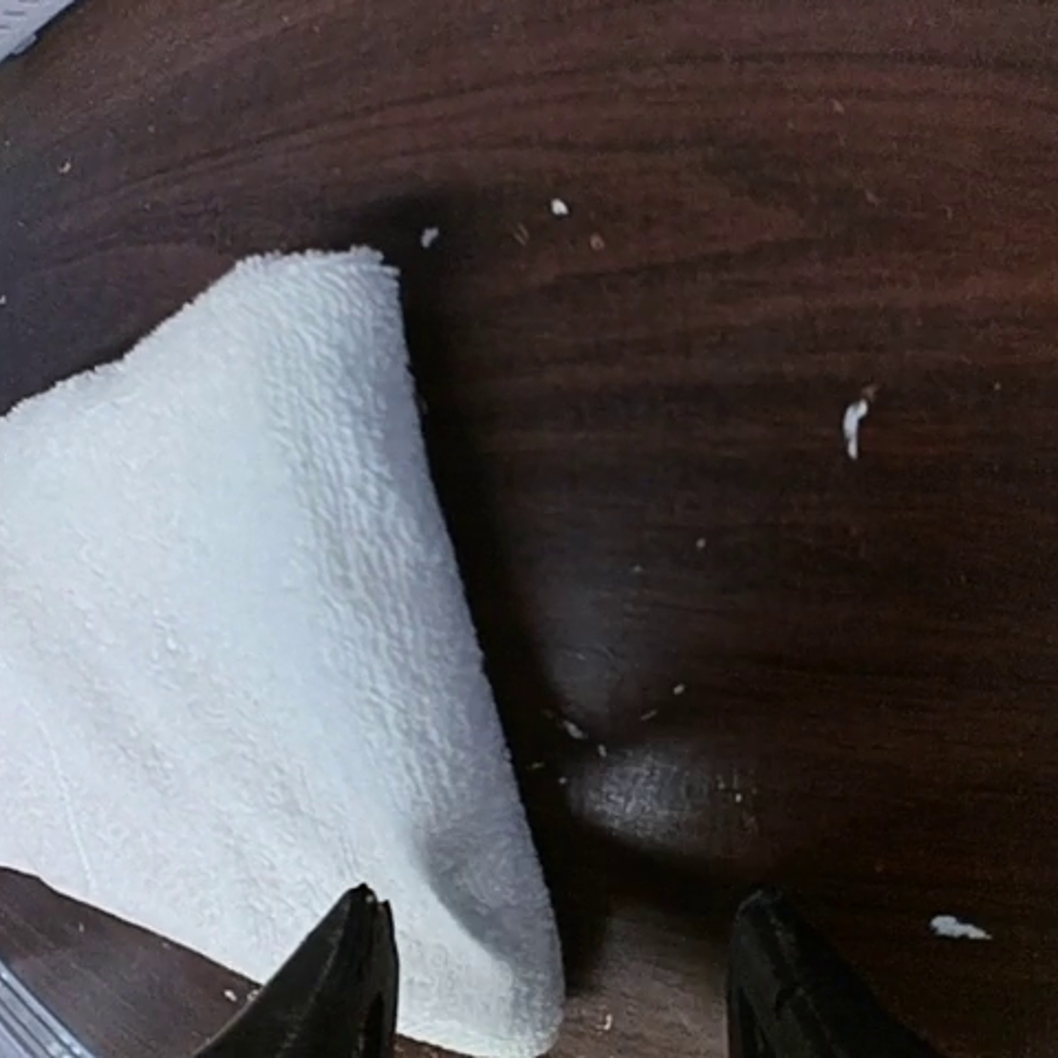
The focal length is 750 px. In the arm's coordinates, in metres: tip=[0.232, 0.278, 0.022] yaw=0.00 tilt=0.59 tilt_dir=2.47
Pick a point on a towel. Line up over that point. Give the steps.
Towel: at (175, 605)
Where the gripper would land: (596, 884)
Gap right in the picture ~ -0.068 m
Gap up in the picture ~ 0.041 m
Picture right, in the arm's axes = (cos(yaw), sin(yaw)) = (cos(0.00), sin(0.00)) = (1.000, 0.000)
Picture up, in the arm's axes = (-sin(yaw), cos(yaw)) = (0.000, 1.000)
Move = gap right * picture right + gap up * picture up = -0.068 * (1.000, 0.000) + 0.041 * (0.000, 1.000) = (-0.068, 0.041) m
Target = tip + move = (0.232, 0.278) + (-0.068, 0.041) = (0.164, 0.319) m
Distance to move = sqrt((-0.068)**2 + 0.041**2) = 0.079 m
Lined up to begin with (within 0.02 m)? 0.079 >= 0.02, so no
